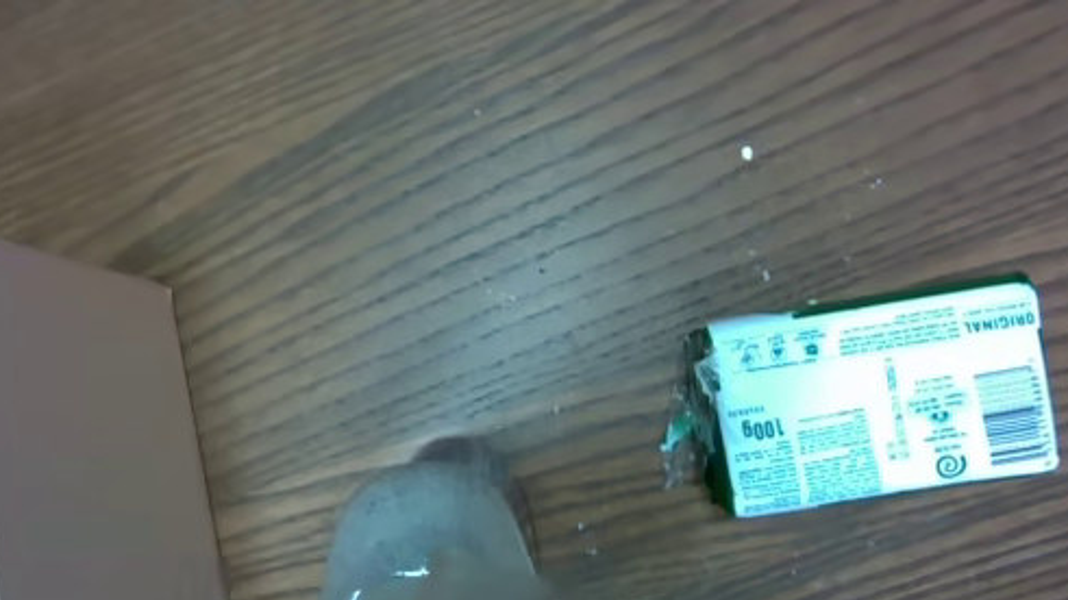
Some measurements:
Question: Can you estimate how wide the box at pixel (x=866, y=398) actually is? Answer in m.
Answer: The box at pixel (x=866, y=398): about 0.054 m.

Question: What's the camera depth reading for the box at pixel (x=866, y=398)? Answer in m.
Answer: 0.193 m from the camera.

